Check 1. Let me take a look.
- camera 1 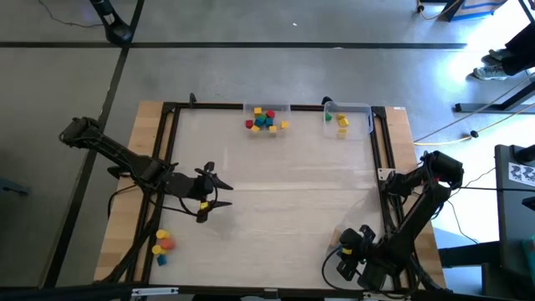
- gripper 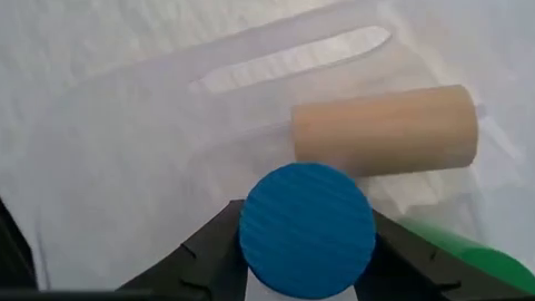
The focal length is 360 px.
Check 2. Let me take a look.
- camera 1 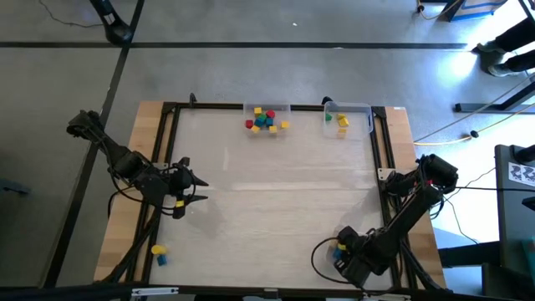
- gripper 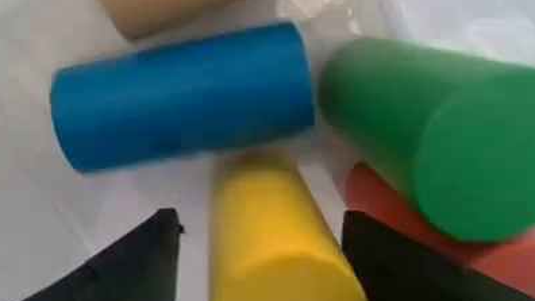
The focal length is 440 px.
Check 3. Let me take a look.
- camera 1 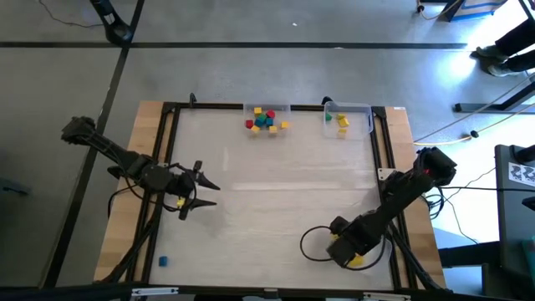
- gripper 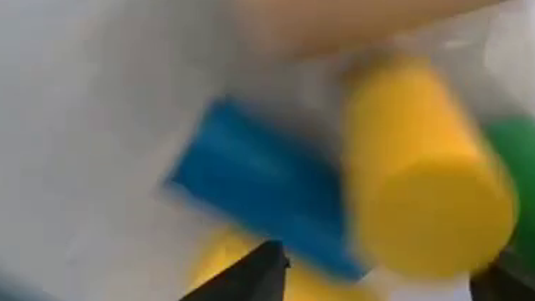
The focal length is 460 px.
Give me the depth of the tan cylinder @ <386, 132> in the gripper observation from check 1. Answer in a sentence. The depth of the tan cylinder @ <386, 132> in the gripper observation from check 1 is 122 millimeters.
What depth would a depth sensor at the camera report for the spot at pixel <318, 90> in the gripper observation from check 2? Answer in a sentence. The camera's distance to the spot at pixel <318, 90> in the gripper observation from check 2 comes out to 136 millimeters.
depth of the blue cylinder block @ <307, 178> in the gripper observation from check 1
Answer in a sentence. Along the camera's viewing axis, the blue cylinder block @ <307, 178> in the gripper observation from check 1 is 80 millimeters out.
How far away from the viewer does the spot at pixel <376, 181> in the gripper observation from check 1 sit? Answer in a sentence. Along the camera's viewing axis, the spot at pixel <376, 181> in the gripper observation from check 1 is 155 millimeters out.
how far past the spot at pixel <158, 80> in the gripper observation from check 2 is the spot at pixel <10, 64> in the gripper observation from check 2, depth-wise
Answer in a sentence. From the camera, the spot at pixel <10, 64> in the gripper observation from check 2 is more distant than the spot at pixel <158, 80> in the gripper observation from check 2 by 23 millimeters.
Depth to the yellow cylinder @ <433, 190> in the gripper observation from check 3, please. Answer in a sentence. The camera's distance to the yellow cylinder @ <433, 190> in the gripper observation from check 3 comes out to 79 millimeters.
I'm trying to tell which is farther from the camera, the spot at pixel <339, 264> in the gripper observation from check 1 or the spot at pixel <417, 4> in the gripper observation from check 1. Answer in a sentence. Of the spot at pixel <339, 264> in the gripper observation from check 1 and the spot at pixel <417, 4> in the gripper observation from check 1, the camera is farther from the spot at pixel <417, 4> in the gripper observation from check 1.
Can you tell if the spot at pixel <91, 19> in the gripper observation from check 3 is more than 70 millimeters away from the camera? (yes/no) yes
